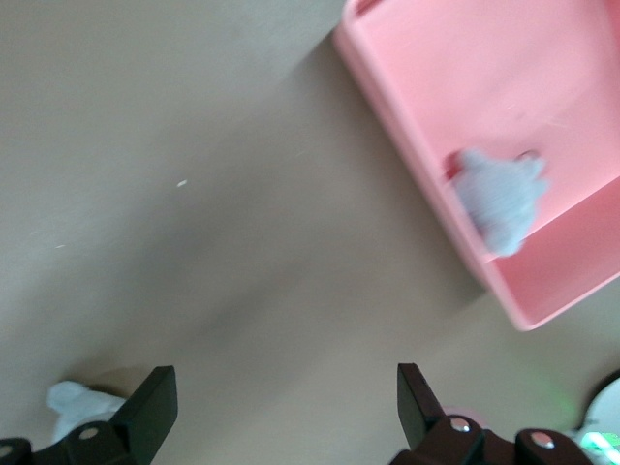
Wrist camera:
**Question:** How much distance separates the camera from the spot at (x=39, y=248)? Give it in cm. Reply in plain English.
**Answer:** The spot at (x=39, y=248) sits 35.3 cm from the camera.

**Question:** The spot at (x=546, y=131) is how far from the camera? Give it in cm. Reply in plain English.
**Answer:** From the viewpoint of this photo, the spot at (x=546, y=131) is 37.9 cm away.

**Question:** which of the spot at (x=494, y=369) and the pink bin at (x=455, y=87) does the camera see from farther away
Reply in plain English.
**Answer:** Between the pink bin at (x=455, y=87) and the spot at (x=494, y=369), the one that lies farther from the camera is the spot at (x=494, y=369).

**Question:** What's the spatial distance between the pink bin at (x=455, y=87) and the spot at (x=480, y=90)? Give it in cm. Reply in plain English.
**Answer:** The segment joining the pink bin at (x=455, y=87) and the spot at (x=480, y=90) has a length of 2.5 cm.

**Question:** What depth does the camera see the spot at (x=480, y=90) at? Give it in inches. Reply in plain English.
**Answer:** The spot at (x=480, y=90) sits 13.9 in from the camera.

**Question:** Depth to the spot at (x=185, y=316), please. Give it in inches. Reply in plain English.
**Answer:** The estimated depth of the spot at (x=185, y=316) from the camera is 15.8 in.

